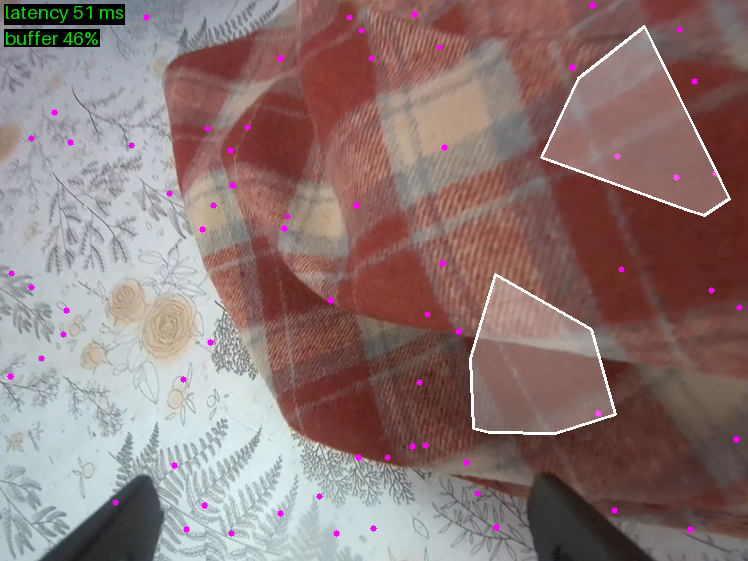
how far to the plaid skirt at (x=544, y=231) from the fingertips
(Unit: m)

0.085

